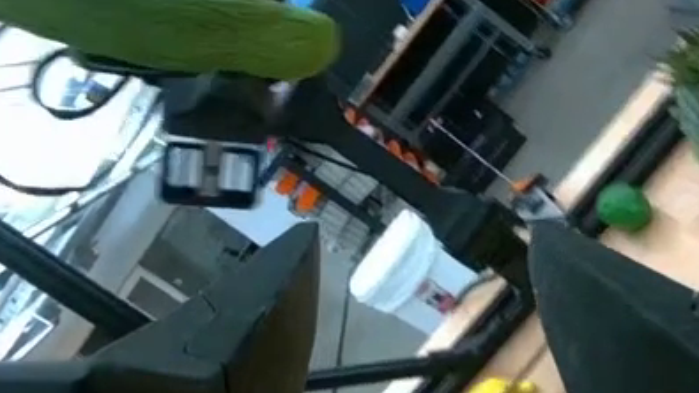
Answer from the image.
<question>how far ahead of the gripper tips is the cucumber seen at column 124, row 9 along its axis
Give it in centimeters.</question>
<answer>About 11.7 cm</answer>
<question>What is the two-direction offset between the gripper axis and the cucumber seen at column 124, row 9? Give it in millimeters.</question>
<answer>Left by 100 mm; up by 29 mm</answer>
